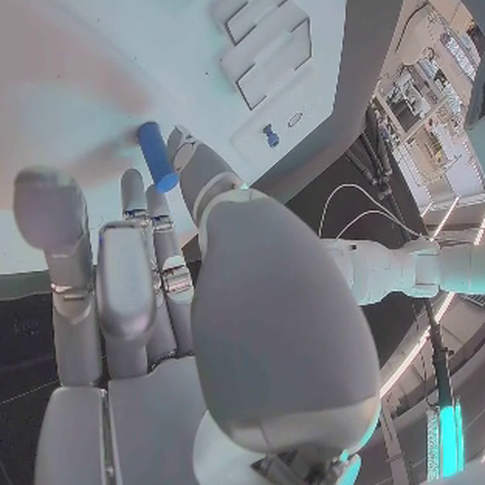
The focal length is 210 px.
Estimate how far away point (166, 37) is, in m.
0.100
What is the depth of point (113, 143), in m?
0.140
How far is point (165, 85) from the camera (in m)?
0.127
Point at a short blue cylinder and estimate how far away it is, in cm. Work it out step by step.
Pixel: (149, 134)
Opposite edges: (146, 124), (168, 189)
Apparent size = sqrt((168 - 146)**2 + (189 - 124)**2) = 69 px
Actual size ~ 4.4 cm
Depth = focal length * actual size / apparent size = 210 * 4.4 / 69 = 13.4 cm
